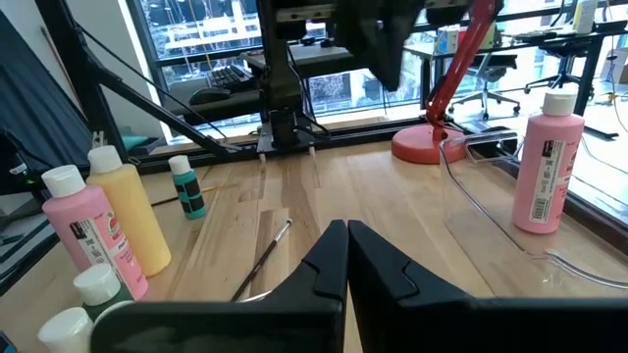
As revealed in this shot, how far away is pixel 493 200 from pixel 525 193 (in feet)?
0.283

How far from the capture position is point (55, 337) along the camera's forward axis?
0.670ft

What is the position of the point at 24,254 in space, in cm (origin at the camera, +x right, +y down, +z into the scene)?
(-42.8, 11.2, 45.5)

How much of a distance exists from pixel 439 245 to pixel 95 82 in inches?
25.87

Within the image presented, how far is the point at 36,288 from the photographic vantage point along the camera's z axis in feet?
1.301

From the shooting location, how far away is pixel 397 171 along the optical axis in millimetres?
572

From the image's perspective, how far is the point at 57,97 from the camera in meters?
2.743

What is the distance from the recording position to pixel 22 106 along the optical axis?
2.337m

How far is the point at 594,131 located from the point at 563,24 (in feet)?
2.995

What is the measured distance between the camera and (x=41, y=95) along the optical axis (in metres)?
2.561

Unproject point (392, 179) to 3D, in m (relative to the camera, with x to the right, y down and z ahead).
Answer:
(0.124, 0.005, 0.544)

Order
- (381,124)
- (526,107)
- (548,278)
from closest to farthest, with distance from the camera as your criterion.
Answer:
(548,278)
(381,124)
(526,107)

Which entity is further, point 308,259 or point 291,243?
point 291,243

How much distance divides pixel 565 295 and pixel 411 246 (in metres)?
0.153

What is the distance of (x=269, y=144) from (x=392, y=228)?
14.81 inches

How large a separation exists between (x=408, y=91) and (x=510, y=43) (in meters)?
1.109

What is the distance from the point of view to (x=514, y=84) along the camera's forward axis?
3463 mm

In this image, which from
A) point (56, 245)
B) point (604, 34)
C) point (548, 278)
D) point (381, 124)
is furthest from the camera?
point (604, 34)

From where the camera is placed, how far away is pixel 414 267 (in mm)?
70

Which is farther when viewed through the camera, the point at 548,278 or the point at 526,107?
the point at 526,107

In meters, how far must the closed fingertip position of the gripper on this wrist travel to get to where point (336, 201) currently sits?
0.394

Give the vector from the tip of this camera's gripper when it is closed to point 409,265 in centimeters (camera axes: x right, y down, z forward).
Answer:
(0.9, 0.1, -3.8)

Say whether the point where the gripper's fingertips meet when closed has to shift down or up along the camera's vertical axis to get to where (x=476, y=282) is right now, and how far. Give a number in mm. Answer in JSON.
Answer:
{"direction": "down", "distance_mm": 91}

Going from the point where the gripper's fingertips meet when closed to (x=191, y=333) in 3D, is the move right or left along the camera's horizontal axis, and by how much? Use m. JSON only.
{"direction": "left", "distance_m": 0.025}

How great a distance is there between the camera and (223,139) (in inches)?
32.21

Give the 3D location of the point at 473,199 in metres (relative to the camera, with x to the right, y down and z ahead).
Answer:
(0.223, 0.033, 0.461)

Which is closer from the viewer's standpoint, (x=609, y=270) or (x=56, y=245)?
(x=609, y=270)
